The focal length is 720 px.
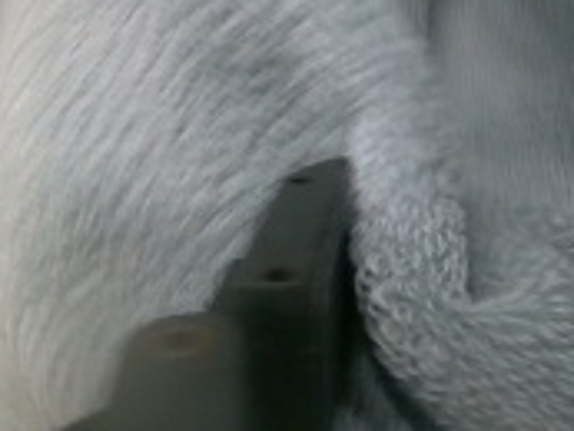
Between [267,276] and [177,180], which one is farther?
[177,180]

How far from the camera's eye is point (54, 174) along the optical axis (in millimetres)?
144

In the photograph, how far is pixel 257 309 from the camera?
0.080 meters

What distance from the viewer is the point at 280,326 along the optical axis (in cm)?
7.9

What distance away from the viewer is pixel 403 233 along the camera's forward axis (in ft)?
0.321

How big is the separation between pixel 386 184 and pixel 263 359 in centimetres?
4.0

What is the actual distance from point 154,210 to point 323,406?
6.4 centimetres

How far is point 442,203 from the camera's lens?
4.09 inches

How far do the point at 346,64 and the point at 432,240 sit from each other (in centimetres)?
5.8

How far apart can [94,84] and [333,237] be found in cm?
8.0

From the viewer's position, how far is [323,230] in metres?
0.091

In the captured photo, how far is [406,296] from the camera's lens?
0.304 ft

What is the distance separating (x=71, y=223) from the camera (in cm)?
13.8

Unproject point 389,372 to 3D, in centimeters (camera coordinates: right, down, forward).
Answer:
(1.3, 2.0, 9.2)

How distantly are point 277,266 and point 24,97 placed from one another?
0.318ft

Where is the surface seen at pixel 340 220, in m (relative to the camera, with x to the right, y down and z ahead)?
(0.007, 0.001, 0.097)

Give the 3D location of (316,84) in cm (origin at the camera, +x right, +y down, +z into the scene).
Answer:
(0.6, -2.6, 14.3)

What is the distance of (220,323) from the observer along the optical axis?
0.255 feet
